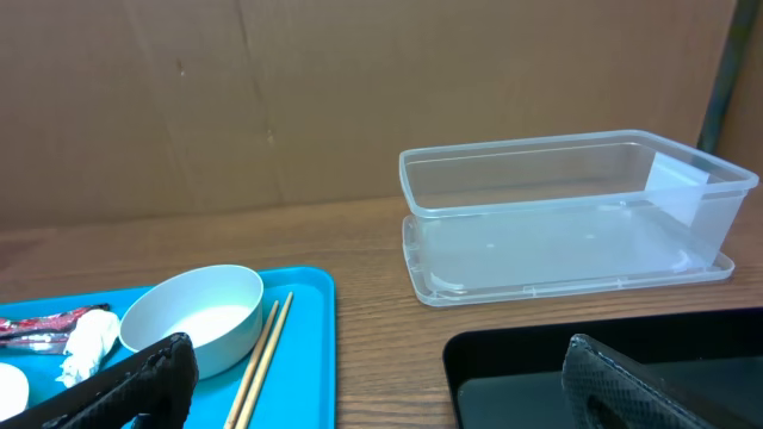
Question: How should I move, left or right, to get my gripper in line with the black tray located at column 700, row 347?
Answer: right

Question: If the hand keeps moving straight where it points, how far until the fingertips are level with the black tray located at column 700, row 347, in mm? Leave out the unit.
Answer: 155

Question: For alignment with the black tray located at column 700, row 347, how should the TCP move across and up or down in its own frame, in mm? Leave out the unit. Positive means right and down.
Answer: [247, 145]

